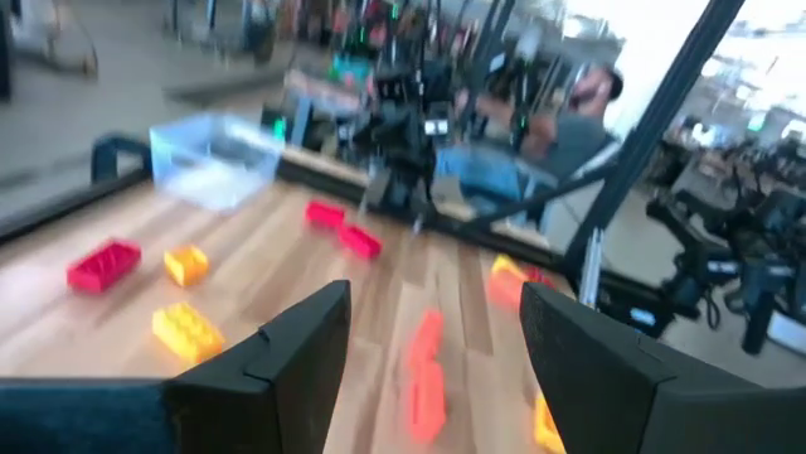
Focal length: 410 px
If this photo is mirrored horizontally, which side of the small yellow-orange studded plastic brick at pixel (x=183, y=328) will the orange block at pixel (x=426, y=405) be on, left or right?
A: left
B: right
A
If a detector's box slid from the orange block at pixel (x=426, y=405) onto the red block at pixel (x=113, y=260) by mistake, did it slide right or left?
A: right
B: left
B
